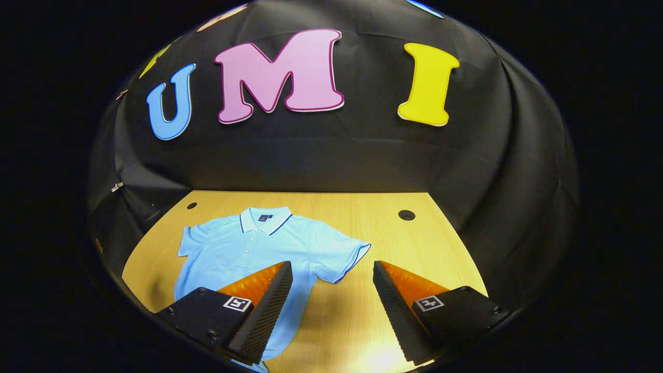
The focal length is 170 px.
- the surface at <457, 184> depth estimate (inches): 19.2
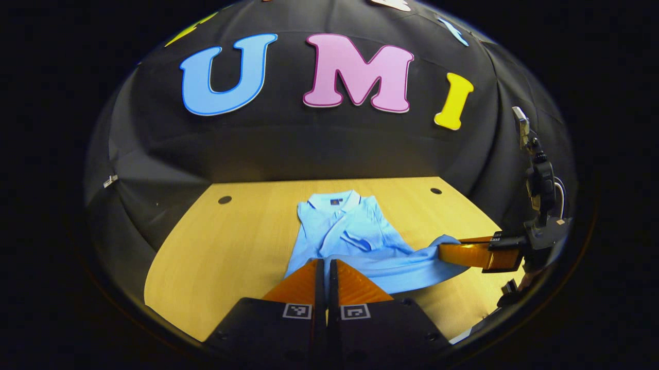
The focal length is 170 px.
- the light blue polo shirt at pixel <350, 232> depth estimate (inches): 15.1
